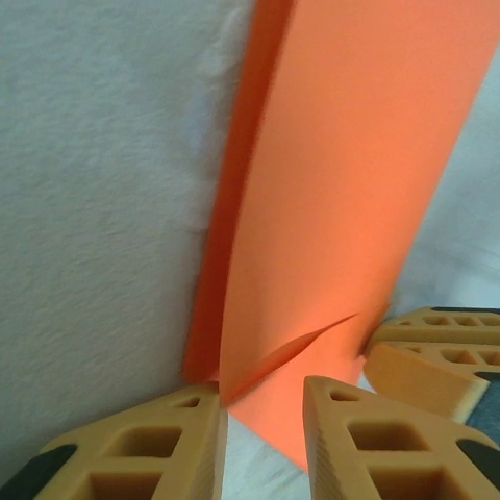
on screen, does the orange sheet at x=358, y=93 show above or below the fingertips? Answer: above
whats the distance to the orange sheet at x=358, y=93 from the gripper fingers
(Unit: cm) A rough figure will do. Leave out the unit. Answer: 7
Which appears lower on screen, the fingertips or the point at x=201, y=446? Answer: the point at x=201, y=446
